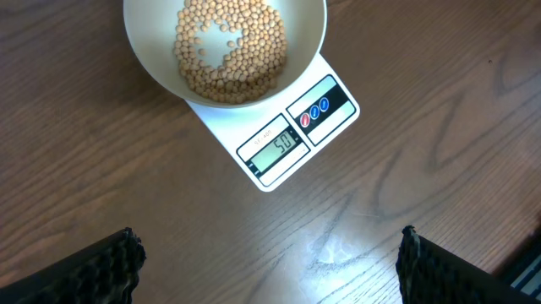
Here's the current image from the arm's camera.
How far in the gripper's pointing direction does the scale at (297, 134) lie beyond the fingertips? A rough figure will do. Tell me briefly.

22 centimetres in the pointing direction.

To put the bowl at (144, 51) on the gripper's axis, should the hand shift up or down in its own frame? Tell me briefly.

Shift up.

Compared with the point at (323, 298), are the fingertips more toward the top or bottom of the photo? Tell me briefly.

The fingertips are nearer the top of the photo than the point at (323, 298).

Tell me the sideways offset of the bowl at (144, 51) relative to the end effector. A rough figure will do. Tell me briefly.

That's 11 centimetres left.

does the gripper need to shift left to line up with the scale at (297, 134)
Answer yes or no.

no

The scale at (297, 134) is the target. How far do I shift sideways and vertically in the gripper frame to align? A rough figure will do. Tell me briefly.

Move 3 centimetres right and 5 centimetres down.

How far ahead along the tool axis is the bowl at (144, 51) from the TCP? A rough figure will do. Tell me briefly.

Approx. 17 centimetres.

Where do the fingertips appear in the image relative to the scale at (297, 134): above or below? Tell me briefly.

In the image, the fingertips are below the scale at (297, 134).

